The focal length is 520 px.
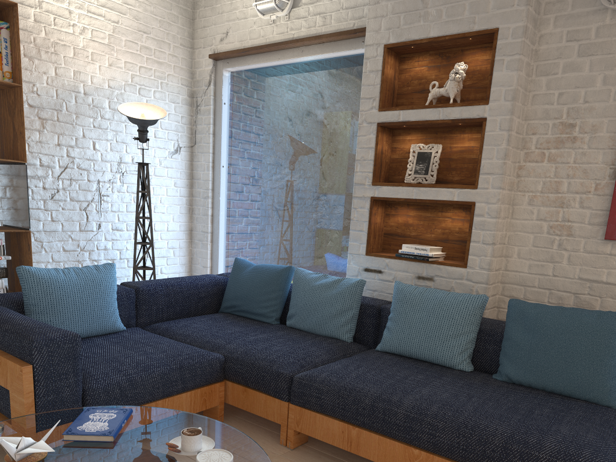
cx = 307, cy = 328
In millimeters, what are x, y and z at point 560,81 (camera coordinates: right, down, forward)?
(1318, -1289, 2733)

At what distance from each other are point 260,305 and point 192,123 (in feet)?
6.67

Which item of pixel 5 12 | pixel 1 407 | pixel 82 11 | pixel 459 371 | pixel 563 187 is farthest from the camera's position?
pixel 82 11

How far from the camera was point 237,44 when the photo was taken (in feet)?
13.3

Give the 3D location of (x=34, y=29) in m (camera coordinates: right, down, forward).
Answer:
(-1.77, -1.94, 3.39)

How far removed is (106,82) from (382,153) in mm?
2131

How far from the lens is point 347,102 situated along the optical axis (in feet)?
11.9

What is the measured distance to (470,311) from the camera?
104 inches

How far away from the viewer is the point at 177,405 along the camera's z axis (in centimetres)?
259

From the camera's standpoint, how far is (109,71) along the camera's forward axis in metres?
3.83

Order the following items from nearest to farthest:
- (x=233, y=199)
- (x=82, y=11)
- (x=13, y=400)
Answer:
(x=13, y=400), (x=82, y=11), (x=233, y=199)

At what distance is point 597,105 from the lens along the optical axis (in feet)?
8.69

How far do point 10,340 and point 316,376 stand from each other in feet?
4.26

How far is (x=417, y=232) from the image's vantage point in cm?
335

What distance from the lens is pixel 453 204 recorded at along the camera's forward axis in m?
3.12

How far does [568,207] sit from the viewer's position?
9.17 ft

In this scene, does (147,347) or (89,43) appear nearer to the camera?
(147,347)

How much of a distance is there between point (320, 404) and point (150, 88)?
3.09 meters

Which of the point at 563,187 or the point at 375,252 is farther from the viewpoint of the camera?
the point at 375,252

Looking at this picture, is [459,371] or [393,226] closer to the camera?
[459,371]

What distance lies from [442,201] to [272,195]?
1.58 metres

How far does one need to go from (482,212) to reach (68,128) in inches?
113

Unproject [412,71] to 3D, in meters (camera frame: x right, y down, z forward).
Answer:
(0.64, -1.58, 3.22)
